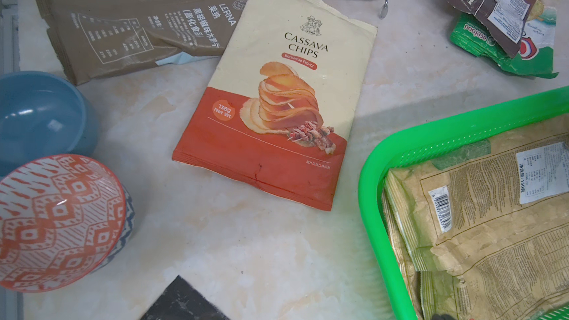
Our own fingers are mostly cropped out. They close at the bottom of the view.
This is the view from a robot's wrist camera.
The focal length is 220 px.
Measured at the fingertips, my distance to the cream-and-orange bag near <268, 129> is 0.232m.
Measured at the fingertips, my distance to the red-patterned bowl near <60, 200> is 0.267m.
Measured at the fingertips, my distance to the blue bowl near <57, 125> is 0.365m.
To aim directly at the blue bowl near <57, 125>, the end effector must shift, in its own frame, up.
